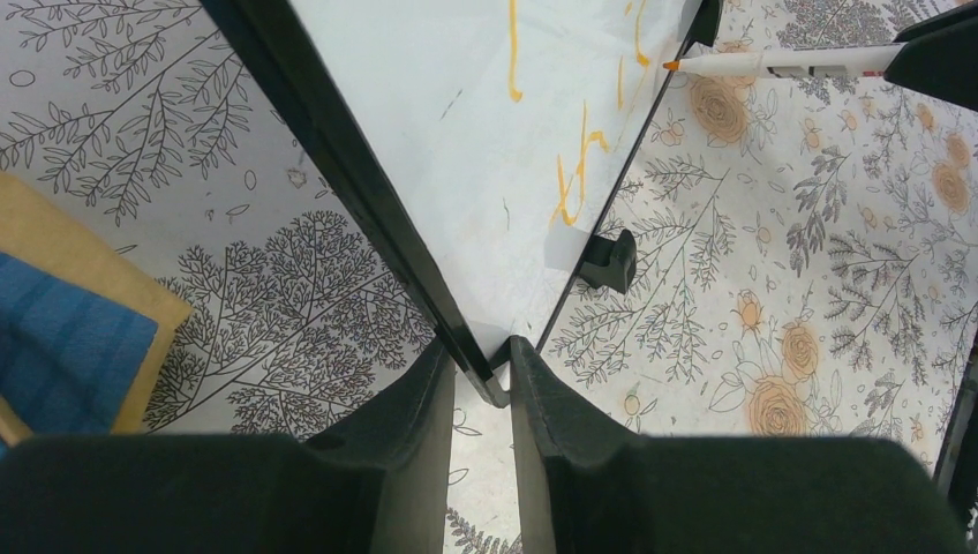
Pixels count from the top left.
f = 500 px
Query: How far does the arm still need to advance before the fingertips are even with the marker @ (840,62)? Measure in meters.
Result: about 0.085 m
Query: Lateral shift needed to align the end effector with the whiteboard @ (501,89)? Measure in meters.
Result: 0.004 m right
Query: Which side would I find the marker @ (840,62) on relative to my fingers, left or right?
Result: right
